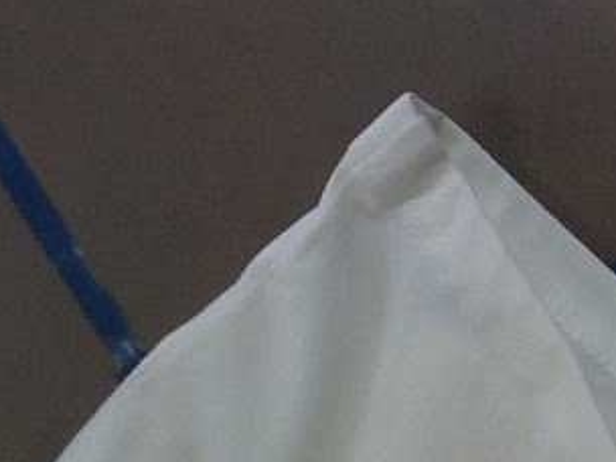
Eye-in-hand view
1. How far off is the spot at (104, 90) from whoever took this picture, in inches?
10.5 inches.
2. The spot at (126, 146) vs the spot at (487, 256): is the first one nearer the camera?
Nope.
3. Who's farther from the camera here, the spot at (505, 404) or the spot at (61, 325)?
The spot at (61, 325).
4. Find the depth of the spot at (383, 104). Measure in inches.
9.4 inches.
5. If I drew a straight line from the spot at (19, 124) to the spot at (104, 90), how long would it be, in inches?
1.1 inches.
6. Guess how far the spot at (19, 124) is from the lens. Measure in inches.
10.8 inches.
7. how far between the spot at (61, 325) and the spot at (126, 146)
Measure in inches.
2.1 inches.
